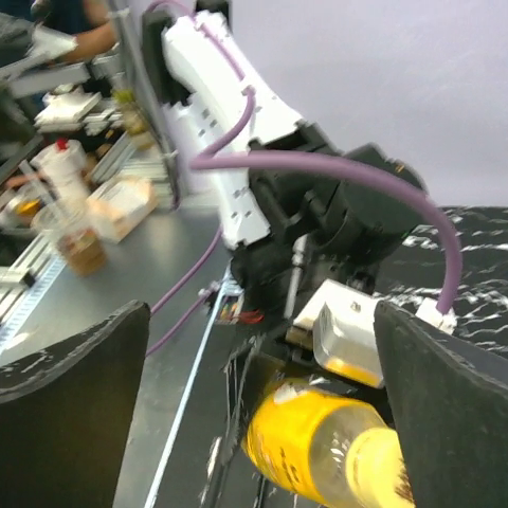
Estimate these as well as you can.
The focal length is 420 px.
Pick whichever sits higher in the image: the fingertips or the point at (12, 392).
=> the fingertips
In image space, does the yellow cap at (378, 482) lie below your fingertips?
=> yes
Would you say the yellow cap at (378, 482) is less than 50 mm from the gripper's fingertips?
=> no
